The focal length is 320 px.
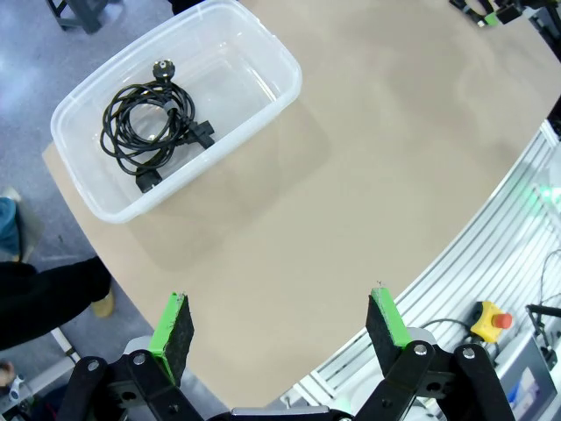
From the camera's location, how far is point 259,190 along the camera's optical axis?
0.489 meters

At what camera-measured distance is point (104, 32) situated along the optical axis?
137.8cm

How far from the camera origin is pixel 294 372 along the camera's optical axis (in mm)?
471

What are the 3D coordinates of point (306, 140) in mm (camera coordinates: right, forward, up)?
(44, 500, 122)

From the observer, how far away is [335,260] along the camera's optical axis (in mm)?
489

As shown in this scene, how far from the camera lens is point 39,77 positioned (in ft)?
4.414

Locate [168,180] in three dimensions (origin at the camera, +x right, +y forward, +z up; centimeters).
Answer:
(-13.3, 36.7, 4.4)

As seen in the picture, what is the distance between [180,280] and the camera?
0.470 metres

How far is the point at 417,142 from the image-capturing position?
515 millimetres

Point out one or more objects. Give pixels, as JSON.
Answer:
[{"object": "clear bin", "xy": [263, 53]}]

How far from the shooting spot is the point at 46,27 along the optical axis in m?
1.353

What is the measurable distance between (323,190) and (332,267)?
0.401 ft

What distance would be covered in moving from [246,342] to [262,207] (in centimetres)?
21.3

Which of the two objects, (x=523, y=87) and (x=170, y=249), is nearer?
(x=170, y=249)

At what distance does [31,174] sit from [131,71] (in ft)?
4.613

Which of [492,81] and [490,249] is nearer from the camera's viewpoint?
[492,81]

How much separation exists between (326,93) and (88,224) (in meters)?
0.458

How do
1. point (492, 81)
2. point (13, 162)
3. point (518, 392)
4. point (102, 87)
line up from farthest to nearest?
point (13, 162), point (518, 392), point (492, 81), point (102, 87)
